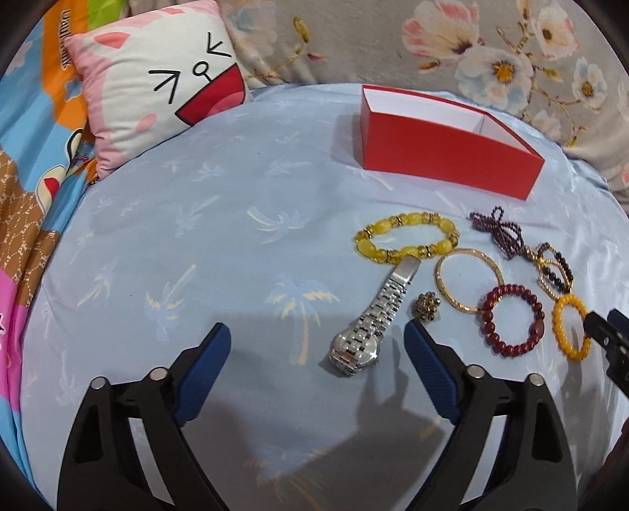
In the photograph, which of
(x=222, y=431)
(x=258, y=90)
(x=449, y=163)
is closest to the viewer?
(x=222, y=431)

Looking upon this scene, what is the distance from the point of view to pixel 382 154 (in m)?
0.227

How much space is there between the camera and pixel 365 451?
0.279 ft

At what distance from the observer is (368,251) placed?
0.162 m

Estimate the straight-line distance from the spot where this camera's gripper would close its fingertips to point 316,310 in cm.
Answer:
0.8

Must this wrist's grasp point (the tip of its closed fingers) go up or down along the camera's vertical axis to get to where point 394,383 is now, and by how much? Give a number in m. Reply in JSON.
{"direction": "down", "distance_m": 0.032}

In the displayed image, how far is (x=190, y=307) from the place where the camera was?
0.137 meters

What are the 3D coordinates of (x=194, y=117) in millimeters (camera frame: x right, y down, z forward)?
(-230, -263, 366)

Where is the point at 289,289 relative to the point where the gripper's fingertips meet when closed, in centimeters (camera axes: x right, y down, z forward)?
(-1.5, -1.4, 1.7)

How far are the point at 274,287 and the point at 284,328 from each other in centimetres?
2.8

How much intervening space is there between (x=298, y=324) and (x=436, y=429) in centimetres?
9.8

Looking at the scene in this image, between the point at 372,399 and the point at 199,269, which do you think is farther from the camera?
the point at 199,269

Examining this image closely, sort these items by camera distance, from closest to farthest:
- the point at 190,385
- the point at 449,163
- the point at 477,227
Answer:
the point at 190,385
the point at 477,227
the point at 449,163

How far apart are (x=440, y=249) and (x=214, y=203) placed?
0.195 metres

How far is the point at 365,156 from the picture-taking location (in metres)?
0.234

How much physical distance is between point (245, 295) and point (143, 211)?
16.7 centimetres

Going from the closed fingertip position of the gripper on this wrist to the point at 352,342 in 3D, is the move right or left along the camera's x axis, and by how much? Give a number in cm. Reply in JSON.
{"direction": "right", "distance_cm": 2.0}

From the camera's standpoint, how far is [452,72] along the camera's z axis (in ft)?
1.235

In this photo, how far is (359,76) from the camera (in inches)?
17.72

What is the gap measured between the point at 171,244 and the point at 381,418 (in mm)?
191

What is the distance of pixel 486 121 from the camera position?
0.294 m

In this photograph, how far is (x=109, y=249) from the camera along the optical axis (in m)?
0.171

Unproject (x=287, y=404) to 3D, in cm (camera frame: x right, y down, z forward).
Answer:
(-1.3, 7.4, 10.3)

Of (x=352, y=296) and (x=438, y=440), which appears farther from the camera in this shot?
(x=352, y=296)

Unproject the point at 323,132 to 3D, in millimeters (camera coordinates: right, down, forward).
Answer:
(13, -178, 318)

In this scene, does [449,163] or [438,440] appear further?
[449,163]

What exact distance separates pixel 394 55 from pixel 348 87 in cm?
14.0
